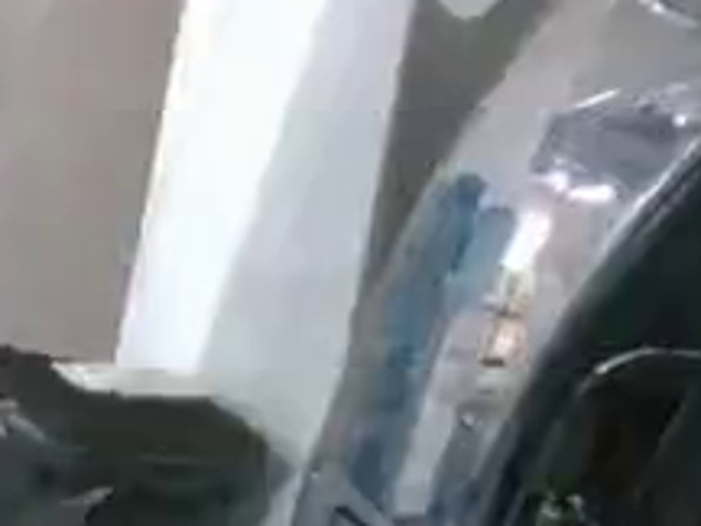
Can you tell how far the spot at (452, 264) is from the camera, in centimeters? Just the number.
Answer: 23.4
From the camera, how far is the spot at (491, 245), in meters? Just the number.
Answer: 0.227
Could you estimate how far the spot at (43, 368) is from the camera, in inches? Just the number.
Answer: 63.7
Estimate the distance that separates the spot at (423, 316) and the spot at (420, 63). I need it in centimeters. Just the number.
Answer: 11.5
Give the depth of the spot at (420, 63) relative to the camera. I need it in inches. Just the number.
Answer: 12.9
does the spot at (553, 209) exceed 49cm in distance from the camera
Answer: no
